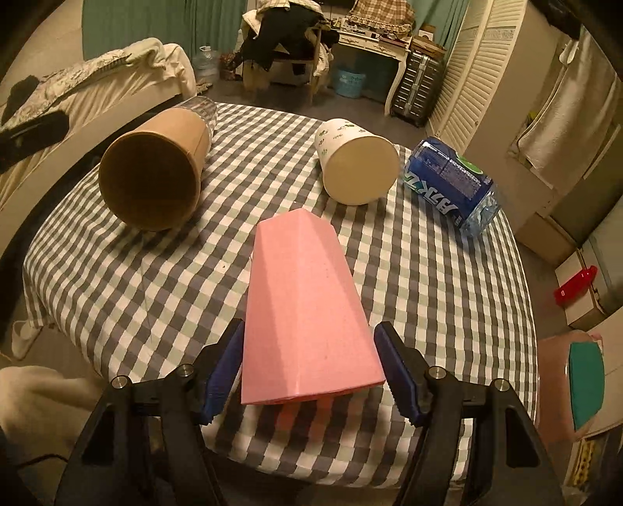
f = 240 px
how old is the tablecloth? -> can't tell from a photo
Tell me the distance between pixel (120, 273) and the checked tablecloth seen at (117, 273). I need it in centimeters. -> 0.4 centimeters
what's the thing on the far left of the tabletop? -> It's a brown cup lying on its side.
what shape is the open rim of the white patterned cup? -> round
If you measured straight from the pink faceted cup seen at (308, 308) to the point seen at (452, 187) with a ruler, what would you get, in centimeters? -> 20.4 centimeters
